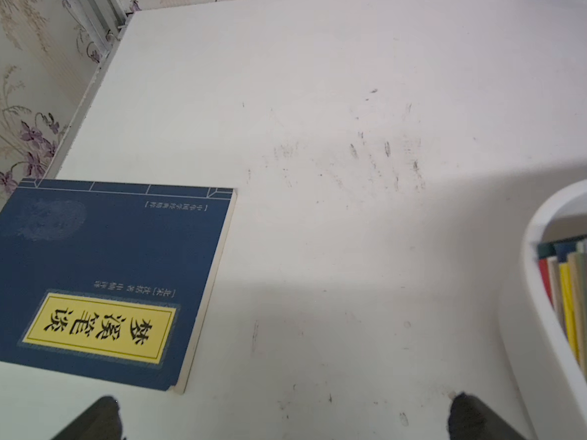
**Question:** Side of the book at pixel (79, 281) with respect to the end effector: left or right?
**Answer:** left

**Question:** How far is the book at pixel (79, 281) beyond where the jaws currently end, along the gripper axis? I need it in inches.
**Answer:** 4.7 inches

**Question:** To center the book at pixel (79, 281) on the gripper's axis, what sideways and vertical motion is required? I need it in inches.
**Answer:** 5.6 inches left, 1.7 inches down

